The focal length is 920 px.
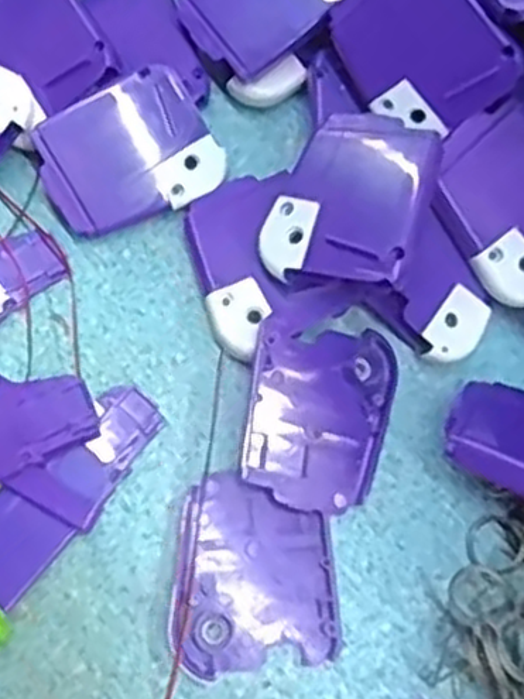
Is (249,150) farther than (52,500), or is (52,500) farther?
(249,150)

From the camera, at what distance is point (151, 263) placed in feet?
1.089

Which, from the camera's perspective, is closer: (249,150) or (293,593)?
(293,593)

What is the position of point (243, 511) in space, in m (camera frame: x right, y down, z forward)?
(-0.007, 0.054, 0.315)

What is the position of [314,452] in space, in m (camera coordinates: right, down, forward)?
(0.017, 0.034, 0.314)

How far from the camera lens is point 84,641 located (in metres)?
0.301

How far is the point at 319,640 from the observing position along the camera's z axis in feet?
1.001

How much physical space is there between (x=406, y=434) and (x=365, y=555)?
4.3 centimetres

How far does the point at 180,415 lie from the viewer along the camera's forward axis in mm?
320

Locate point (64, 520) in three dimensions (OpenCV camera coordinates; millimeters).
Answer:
(-64, 55, 301)

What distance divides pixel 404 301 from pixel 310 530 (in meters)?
0.083

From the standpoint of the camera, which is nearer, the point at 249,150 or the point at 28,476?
the point at 28,476

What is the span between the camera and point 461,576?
0.318 m

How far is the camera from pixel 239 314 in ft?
1.047

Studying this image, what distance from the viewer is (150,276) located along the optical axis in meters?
0.331

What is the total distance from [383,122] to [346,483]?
0.124 meters

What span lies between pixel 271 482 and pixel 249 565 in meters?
0.029

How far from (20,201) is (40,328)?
5.0cm

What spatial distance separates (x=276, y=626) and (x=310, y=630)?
1.1 cm

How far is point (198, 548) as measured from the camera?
30.9 centimetres

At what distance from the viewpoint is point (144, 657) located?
0.302m
